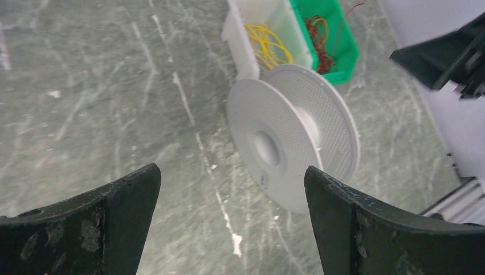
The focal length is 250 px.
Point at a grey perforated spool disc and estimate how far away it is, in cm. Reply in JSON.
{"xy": [314, 97], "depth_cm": 31.3}
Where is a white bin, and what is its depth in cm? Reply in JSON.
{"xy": [250, 11], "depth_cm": 45.6}
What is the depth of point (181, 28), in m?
0.451
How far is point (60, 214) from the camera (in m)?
0.073
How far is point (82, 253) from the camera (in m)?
0.076
